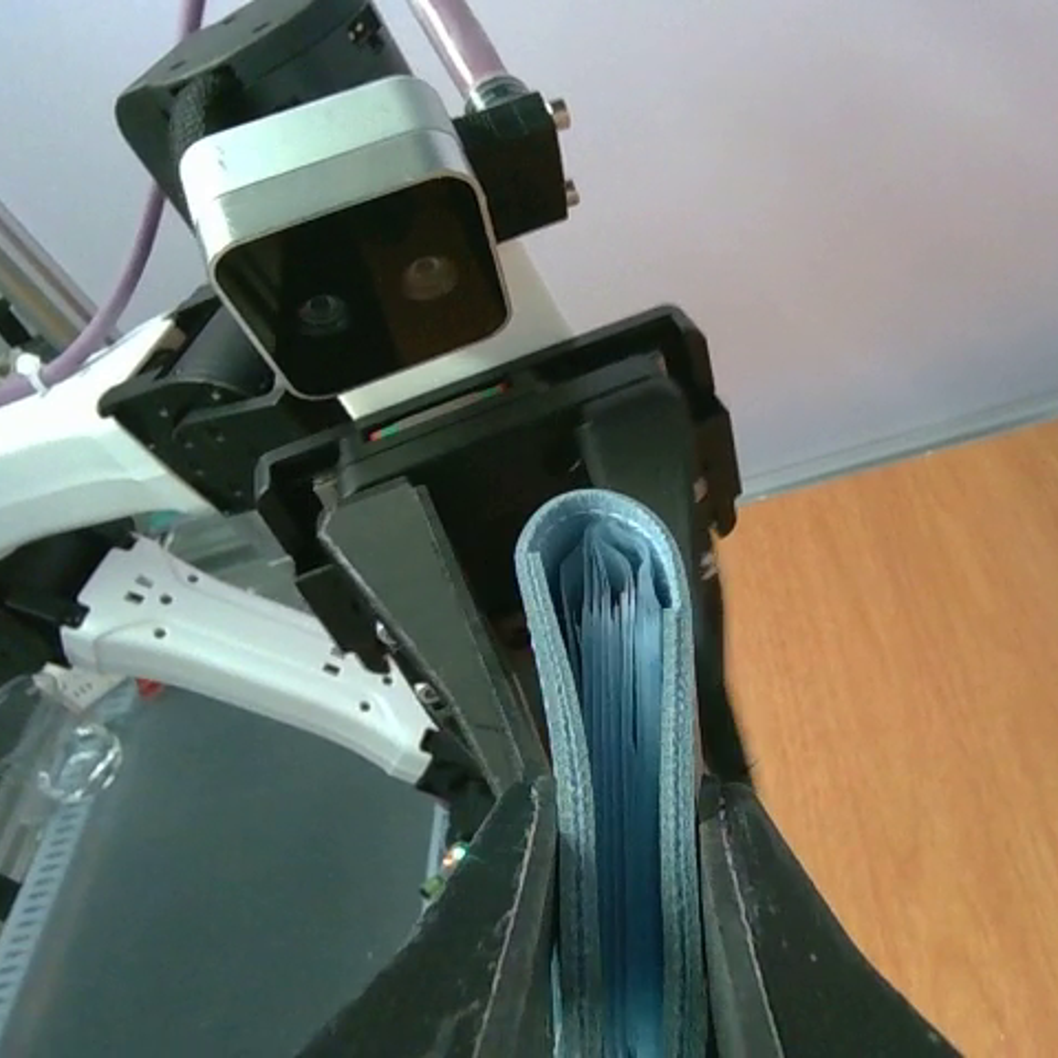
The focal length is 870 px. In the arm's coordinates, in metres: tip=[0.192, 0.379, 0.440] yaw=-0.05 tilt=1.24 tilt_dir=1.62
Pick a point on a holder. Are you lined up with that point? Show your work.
Holder: at (624, 662)
Where the gripper would land if lowered vertically: (627, 829)
Offset right in the picture ≈ 0.003 m
Offset up in the picture ≈ 0.015 m
Picture right, in the arm's axes = (cos(yaw), sin(yaw)) = (cos(-0.05), sin(-0.05)) = (0.999, -0.050)
Picture up, in the arm's axes = (-sin(yaw), cos(yaw)) = (0.050, 0.999)
Move = offset right × picture right + offset up × picture up = 0.003 × (0.999, -0.050) + 0.015 × (0.050, 0.999) = (0.004, 0.015) m
Target = tip + move = (0.192, 0.379) + (0.004, 0.015) = (0.196, 0.394) m
Distance to move = √(0.004² + 0.015²) = 0.016 m
Lined up (within 0.02 m)? 0.016 < 0.02, so yes
